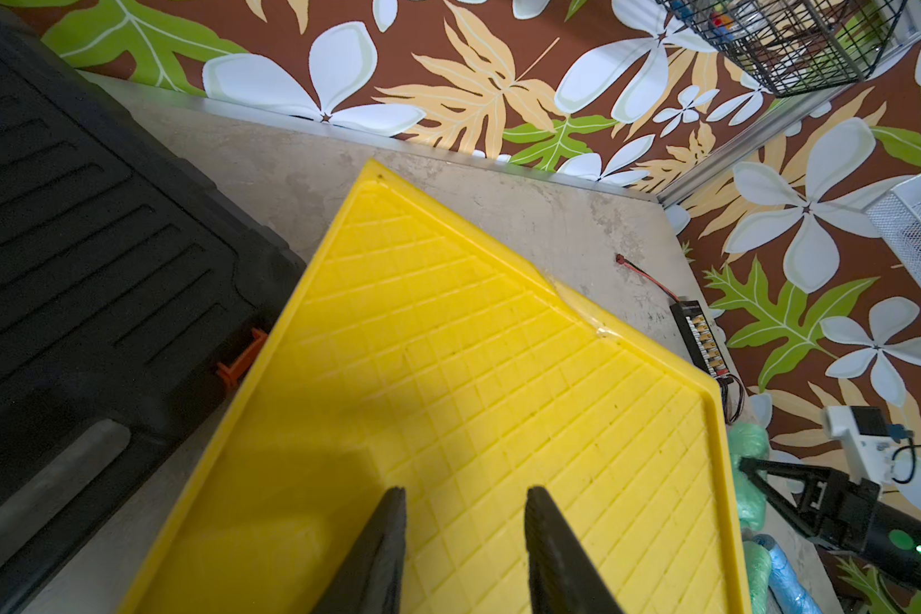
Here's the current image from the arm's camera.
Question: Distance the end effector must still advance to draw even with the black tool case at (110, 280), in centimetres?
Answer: 12.2

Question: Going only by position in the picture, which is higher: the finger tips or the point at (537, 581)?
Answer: the finger tips

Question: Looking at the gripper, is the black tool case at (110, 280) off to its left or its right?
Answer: left

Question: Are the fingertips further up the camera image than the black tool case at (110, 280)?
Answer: no

